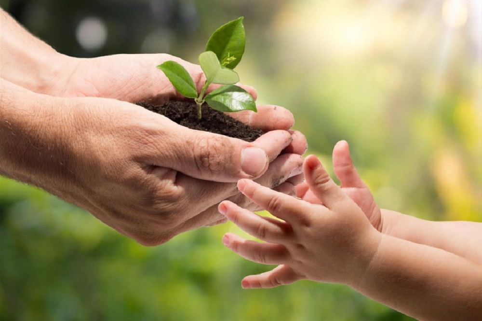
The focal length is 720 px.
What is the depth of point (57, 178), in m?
0.401
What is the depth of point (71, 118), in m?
0.387
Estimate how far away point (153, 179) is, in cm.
37.4
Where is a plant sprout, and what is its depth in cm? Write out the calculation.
Pixel: (216, 72)
Edges: (198, 117), (241, 17)
Size in pixels = √((241 − 198)² + (117 − 17)²) = 109 px
Real size ≈ 6.1 cm
Distance = focal length × real size / size in pixels = 720 × 6.1 / 109 = 40.3 cm
